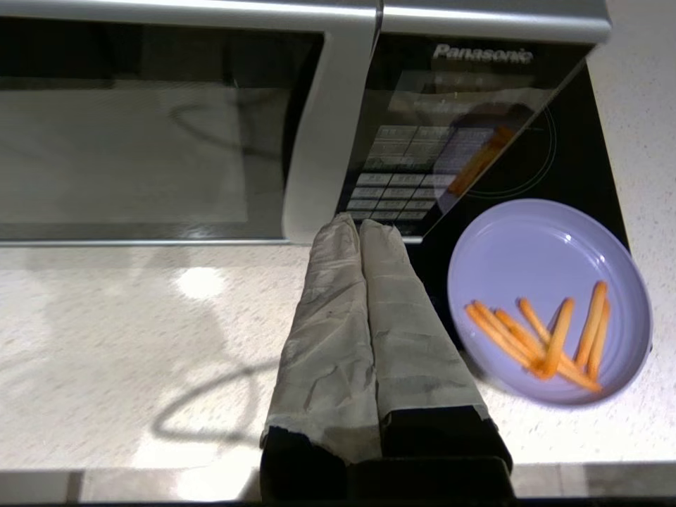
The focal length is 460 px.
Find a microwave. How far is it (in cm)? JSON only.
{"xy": [82, 122], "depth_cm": 25.0}
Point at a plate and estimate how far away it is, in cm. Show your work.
Location: (536, 251)
Opposite edges: (549, 201), (549, 403)
Size in the image = 403 - 201 = 202 px
Real size ~ 19.8 cm
Depth = focal length * real size / size in the image = 460 * 19.8 / 202 = 45.1 cm
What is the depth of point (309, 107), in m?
0.240
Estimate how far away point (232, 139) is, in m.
0.268
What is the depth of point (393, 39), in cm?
20.0
